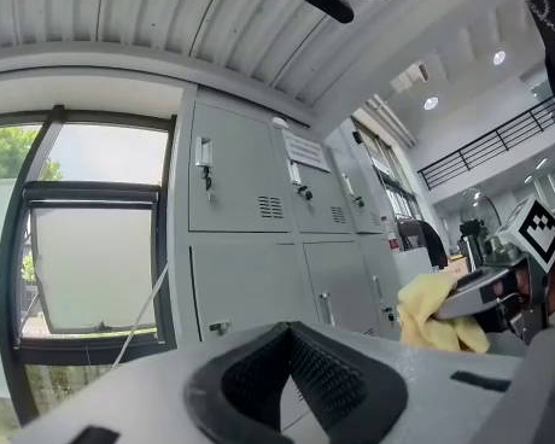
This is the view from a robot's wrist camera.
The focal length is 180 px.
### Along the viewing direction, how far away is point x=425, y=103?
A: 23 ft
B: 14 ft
B

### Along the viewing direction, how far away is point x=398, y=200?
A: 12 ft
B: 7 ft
A

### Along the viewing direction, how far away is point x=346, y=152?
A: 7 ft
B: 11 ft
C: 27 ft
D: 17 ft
A

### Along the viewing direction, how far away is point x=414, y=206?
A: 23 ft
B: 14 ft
B

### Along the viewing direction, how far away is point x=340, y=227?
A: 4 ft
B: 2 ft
B

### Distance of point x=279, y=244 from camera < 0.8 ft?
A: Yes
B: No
B

